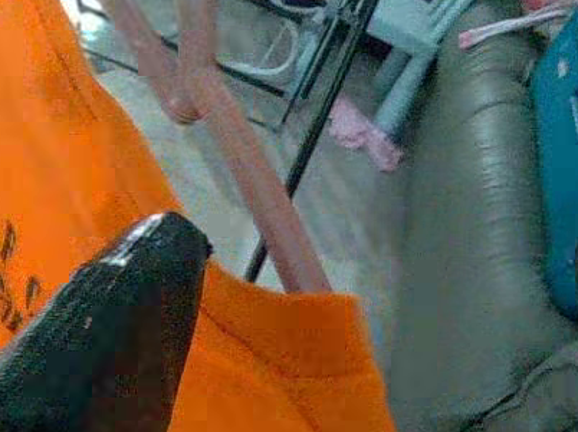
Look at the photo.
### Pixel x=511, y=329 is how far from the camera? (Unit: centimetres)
approximately 59.9 cm

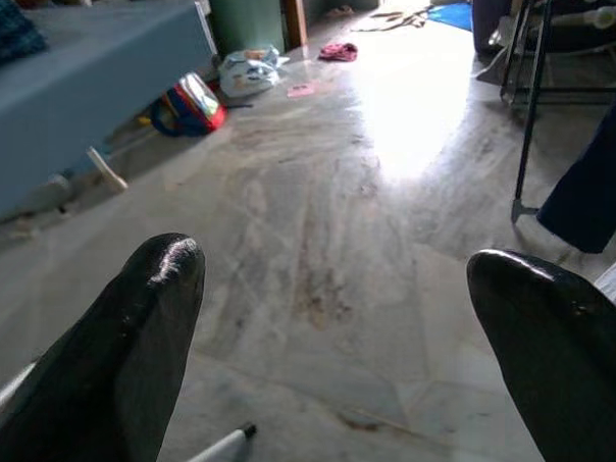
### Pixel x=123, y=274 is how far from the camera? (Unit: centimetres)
approximately 7.7 cm

